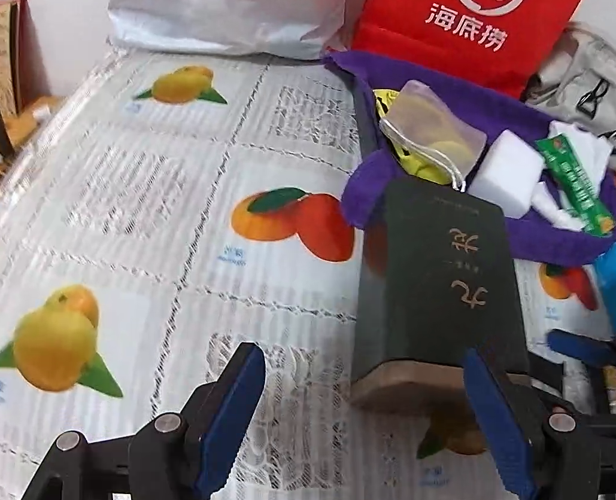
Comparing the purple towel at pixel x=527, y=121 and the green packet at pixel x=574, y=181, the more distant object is the purple towel.
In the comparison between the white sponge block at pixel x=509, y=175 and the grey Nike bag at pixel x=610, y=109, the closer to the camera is the white sponge block.
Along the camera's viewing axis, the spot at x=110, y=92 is 11.2 inches out.
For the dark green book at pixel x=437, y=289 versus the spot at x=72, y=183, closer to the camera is the dark green book at pixel x=437, y=289.
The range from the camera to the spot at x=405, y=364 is 5.5 inches.
